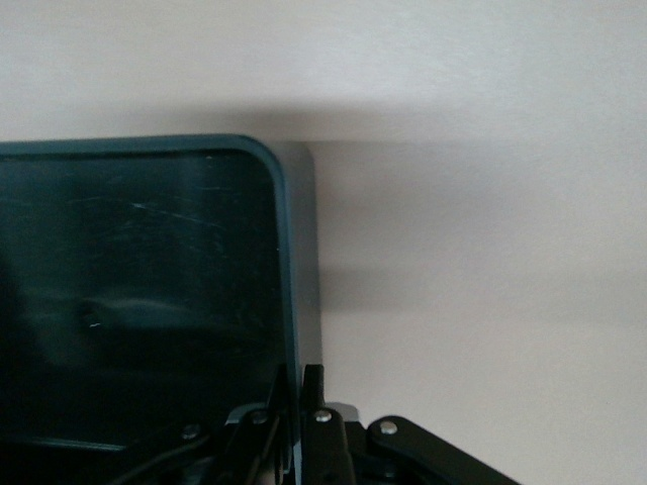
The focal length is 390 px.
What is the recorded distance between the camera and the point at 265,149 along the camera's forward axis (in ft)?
0.400

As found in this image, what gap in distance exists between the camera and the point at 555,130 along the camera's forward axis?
0.213 metres

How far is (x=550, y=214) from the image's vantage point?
228 millimetres

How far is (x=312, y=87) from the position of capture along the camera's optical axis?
0.703 feet

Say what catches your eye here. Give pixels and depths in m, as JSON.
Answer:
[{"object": "box", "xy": [285, 302], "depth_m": 0.136}]

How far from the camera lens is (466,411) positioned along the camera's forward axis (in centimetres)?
27.8

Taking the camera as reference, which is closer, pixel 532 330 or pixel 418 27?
pixel 418 27

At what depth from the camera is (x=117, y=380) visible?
10.46 inches

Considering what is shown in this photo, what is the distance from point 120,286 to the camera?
9.78 inches

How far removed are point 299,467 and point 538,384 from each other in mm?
204

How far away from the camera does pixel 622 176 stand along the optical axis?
0.715 ft

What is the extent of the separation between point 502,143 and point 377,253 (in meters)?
0.094

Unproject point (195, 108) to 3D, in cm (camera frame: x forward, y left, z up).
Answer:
(22.2, 7.4, 7.7)

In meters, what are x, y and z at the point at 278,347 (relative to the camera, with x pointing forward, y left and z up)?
(0.243, 0.029, -0.064)

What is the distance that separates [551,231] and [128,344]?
279 millimetres

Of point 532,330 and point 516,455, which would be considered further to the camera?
point 516,455

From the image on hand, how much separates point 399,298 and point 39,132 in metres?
0.244

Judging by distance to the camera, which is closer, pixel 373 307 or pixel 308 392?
pixel 308 392
